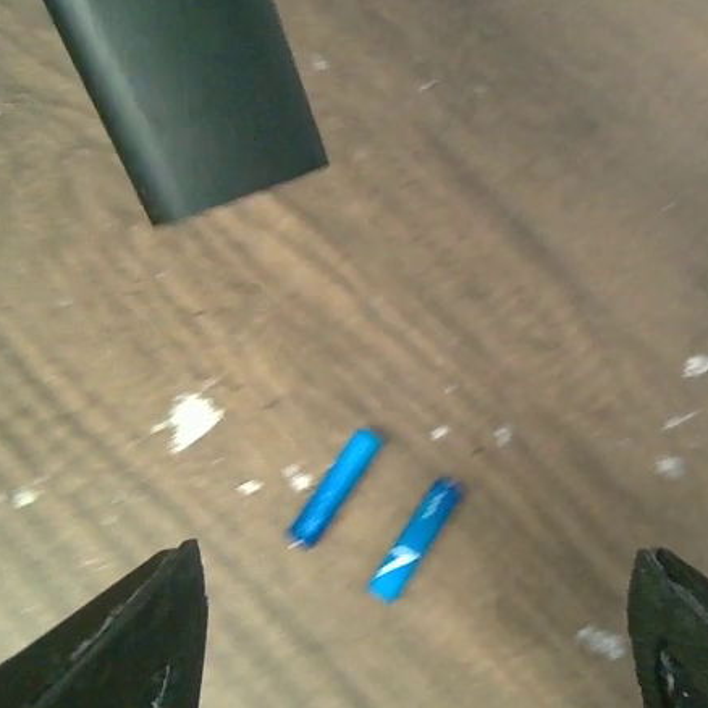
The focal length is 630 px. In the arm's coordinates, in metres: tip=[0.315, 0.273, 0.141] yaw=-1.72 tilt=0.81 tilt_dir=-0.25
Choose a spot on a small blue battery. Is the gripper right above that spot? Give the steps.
Small blue battery: at (404, 558)
Where the gripper would land: (402, 595)
Offset right in the image ≈ 0.000 m
Offset up in the image ≈ 0.011 m
Image right, in the arm's axes = (cos(yaw), sin(yaw)) = (cos(-1.72), sin(-1.72)) = (-0.149, -0.989)
Image up, in the arm's axes = (-sin(yaw), cos(yaw)) = (0.989, -0.149)
Move = offset right × image right + offset up × image up = 0.000 × (-0.149, -0.989) + 0.011 × (0.989, -0.149) = (0.011, -0.002) m
Goal = tip + move = (0.315, 0.273) + (0.011, -0.002) = (0.326, 0.271) m
Distance to move = √(0.011² + (-0.002)²) = 0.011 m
Lined up (within 0.02 m)? 0.011 < 0.02, so yes
